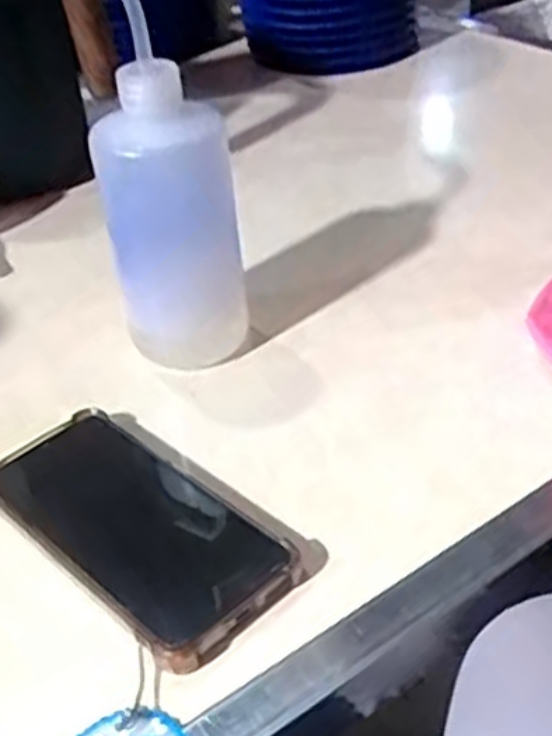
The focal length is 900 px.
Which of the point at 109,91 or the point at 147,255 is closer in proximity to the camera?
the point at 147,255

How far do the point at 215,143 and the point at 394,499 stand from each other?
0.201 metres

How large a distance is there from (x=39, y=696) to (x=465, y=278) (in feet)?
1.157

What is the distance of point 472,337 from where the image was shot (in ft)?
1.741

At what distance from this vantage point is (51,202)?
2.341 ft

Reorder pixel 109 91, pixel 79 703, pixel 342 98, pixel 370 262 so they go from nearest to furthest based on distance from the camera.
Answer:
pixel 79 703
pixel 370 262
pixel 109 91
pixel 342 98

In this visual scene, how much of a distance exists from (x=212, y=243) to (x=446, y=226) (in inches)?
8.23

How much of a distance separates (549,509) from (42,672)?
0.860 feet

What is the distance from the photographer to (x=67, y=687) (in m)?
0.448

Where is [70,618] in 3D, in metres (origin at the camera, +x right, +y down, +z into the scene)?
(-0.107, 0.130, 0.461)

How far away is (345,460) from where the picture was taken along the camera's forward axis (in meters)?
0.457

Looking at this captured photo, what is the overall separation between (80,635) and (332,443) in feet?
0.541

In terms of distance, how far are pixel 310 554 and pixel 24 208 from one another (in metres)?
0.417

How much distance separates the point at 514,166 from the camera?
27.25 inches

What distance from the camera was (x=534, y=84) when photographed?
2.609 ft

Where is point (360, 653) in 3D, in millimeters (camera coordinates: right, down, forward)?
(35, 116, 361)

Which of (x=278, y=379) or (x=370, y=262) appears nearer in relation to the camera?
(x=278, y=379)

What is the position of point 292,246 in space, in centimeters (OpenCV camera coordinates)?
(1.1, -8.4, 62.6)

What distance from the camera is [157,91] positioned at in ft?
1.517

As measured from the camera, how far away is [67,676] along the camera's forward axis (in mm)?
450

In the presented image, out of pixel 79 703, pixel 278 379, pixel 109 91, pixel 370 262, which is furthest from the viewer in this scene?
pixel 109 91

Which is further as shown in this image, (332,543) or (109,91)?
(109,91)

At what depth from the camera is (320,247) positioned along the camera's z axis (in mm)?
619
